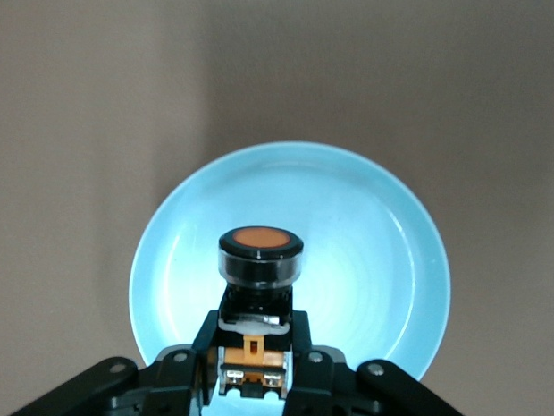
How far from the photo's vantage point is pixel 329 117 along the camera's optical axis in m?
0.202

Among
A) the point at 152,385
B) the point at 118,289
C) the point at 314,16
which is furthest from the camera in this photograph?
the point at 118,289

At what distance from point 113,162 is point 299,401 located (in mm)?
171

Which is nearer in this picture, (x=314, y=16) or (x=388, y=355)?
(x=314, y=16)

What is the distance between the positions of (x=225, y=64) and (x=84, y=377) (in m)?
0.163

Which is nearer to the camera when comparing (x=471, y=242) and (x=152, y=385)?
(x=152, y=385)

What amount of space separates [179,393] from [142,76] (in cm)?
16.9

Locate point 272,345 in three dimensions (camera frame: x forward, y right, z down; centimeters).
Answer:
(13.1, -0.2, 5.2)

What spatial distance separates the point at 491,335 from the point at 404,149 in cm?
13.8

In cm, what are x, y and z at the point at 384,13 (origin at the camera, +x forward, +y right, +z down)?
(19.4, 6.0, -10.9)

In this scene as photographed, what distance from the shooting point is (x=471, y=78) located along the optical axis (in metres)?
0.200

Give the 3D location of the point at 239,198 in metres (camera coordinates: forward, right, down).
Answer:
(0.200, -0.021, -0.006)

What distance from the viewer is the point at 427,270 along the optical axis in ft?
0.671

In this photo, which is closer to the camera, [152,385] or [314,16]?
[152,385]

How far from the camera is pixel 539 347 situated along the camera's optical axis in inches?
9.03

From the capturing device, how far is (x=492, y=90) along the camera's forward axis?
202 mm

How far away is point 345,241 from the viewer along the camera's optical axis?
205 mm

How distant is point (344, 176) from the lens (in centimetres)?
19.7

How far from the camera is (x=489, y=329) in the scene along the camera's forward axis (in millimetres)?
226

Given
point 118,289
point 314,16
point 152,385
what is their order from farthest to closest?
point 118,289
point 314,16
point 152,385

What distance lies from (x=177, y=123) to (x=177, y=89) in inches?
0.74

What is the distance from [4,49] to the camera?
19.1cm
